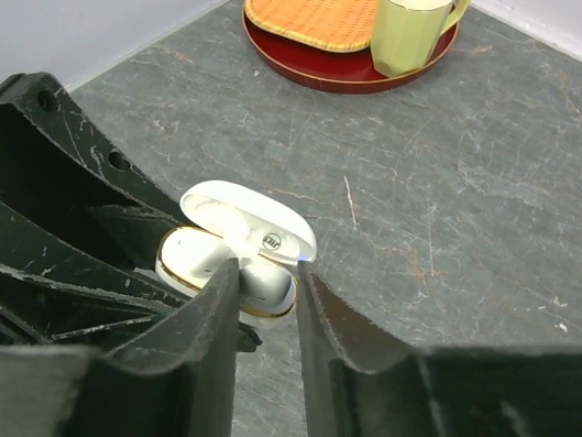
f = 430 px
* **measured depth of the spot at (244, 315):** 0.153 m
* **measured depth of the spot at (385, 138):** 0.519 m
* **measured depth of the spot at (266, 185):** 0.483 m
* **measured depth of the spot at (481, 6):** 0.652 m
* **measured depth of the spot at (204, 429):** 0.071 m
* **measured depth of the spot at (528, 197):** 0.477 m
